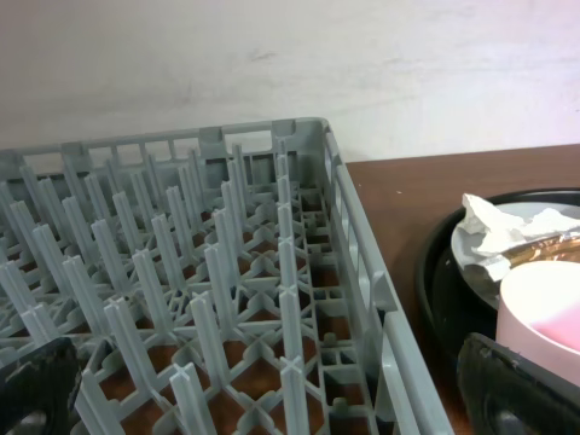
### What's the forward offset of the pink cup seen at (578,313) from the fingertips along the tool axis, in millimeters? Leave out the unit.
113

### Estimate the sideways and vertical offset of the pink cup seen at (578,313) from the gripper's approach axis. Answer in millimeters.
right 183, then down 81

